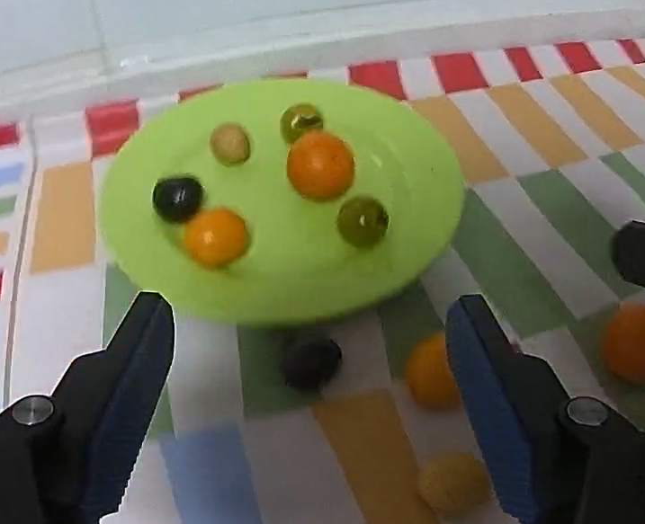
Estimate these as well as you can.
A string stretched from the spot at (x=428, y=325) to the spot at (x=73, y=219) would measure 227 millimetres.
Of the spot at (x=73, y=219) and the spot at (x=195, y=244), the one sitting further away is the spot at (x=73, y=219).
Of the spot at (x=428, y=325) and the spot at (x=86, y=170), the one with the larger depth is the spot at (x=86, y=170).
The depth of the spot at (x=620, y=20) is 470 millimetres.
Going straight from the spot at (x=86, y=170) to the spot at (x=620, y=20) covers 522 millimetres.
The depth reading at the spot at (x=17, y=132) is 365 millimetres.
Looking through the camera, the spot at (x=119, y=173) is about 331 millimetres away.
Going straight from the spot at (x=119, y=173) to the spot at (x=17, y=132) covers 114 millimetres.
